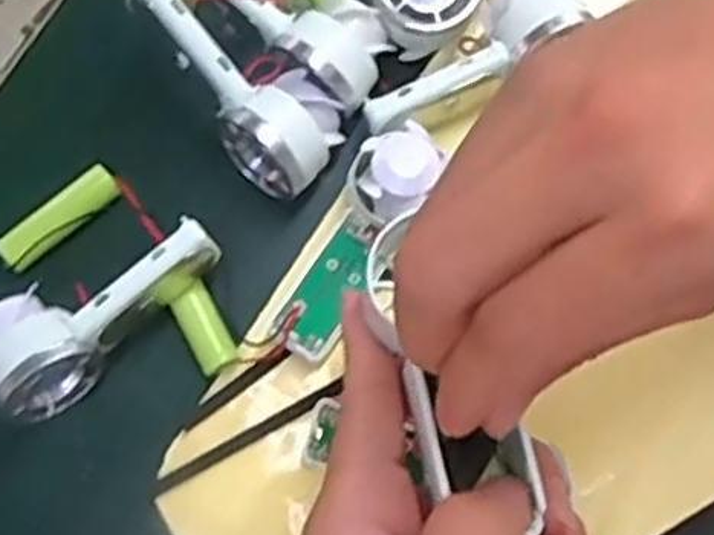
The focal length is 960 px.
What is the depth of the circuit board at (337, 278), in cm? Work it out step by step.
Endpoints: (360, 224), (297, 355)
Actual size ≈ 5.4 cm
Size in the image = √((360 - 297)² + (355 - 224)²) = 145 px
Depth = focal length · actual size / size in the image = 960 · 5.4 / 145 = 35.8 cm
